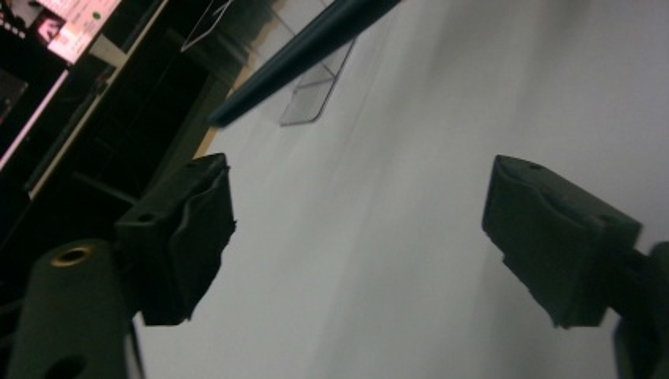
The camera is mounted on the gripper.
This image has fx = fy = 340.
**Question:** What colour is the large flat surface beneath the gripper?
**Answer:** The surface is white or pale grey.

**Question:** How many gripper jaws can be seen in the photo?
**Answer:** Two jaws.

**Question:** How far does the camera sit from point 169,302? Give it in millimeters. Format: JSON
**Answer:** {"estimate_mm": 73}

**Question:** Distance of the handle at pixel 308,48 from the lens? Give it in millimeters. Format: JSON
**Answer:** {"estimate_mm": 140}

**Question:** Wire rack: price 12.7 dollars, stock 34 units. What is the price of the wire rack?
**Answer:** 12.7 dollars

**Question:** Point 423,209 is how far from the camera? Give it in millimeters. Format: JSON
**Answer:** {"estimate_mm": 169}

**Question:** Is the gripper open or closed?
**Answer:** It is open.

